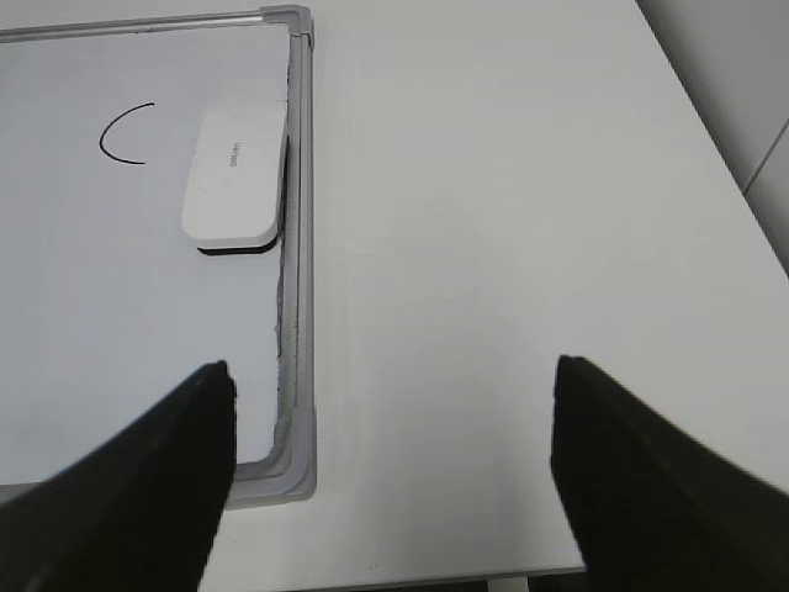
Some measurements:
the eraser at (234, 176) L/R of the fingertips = left
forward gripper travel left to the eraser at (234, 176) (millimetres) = 298
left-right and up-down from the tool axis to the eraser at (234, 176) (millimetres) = left 99 and down 35
